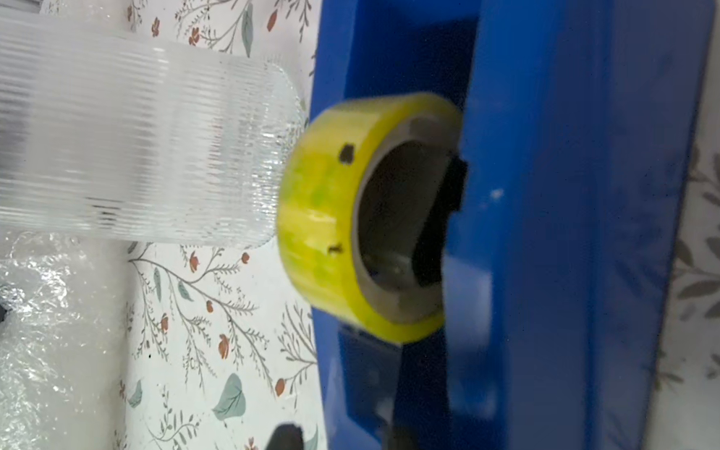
**How far does the point at (585, 268) sit from the point at (124, 249)?
(A) 35.6 cm
(B) 68.9 cm**
(A) 35.6 cm

**What's the straight distance from the point at (653, 304) over to the point at (125, 435)?
(A) 36.5 cm
(B) 24.0 cm**
(A) 36.5 cm

**The point at (125, 435) nearer to the lens than the point at (380, 443)?
(A) No
(B) Yes**
(A) No

**Is the point at (124, 249) further back in the scene than the point at (584, 91)?
(A) No
(B) Yes**
(B) Yes

**Now find how far the point at (584, 91) is from the point at (441, 280).
(A) 3.7 cm
(B) 1.3 cm
(C) 2.2 cm**
(A) 3.7 cm

